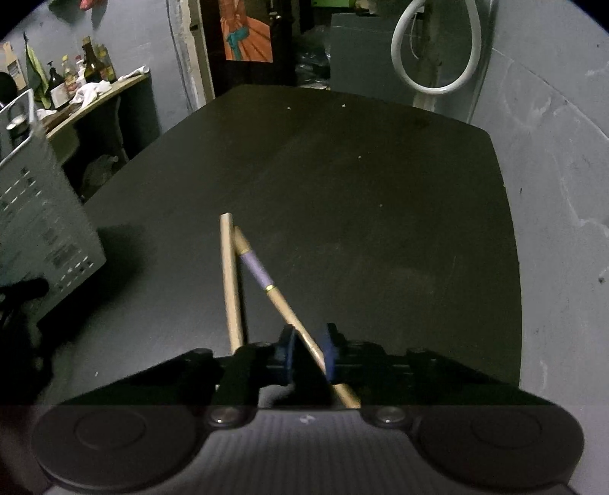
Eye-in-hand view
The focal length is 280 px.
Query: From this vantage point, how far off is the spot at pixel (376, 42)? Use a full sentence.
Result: Relative to the camera, the spot at pixel (376, 42) sits at a depth of 30.4 in.
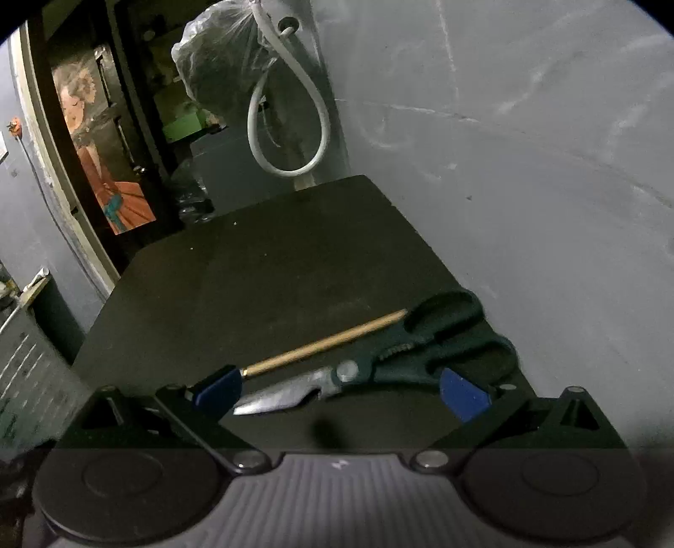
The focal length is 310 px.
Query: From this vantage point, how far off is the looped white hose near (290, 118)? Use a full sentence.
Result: Relative to the camera, the looped white hose near (290, 118) sits at a depth of 27.3 in.
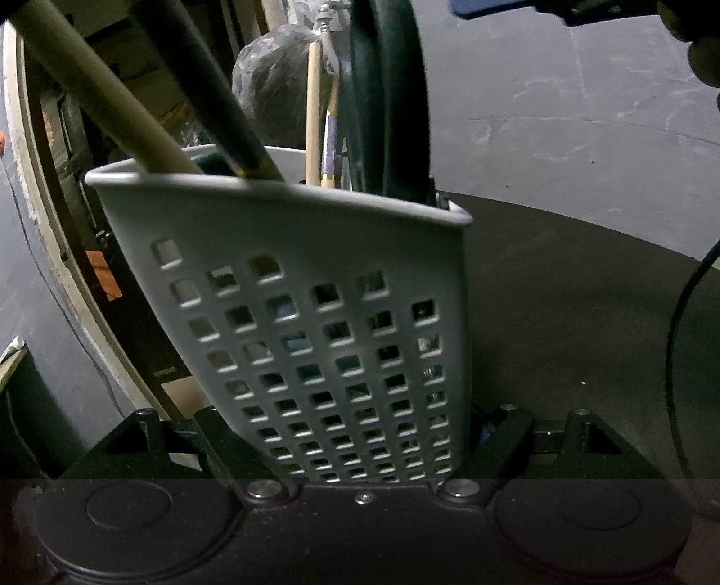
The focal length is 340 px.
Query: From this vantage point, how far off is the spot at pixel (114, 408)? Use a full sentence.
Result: Relative to the camera, the spot at pixel (114, 408) sits at a depth of 29.5 in.
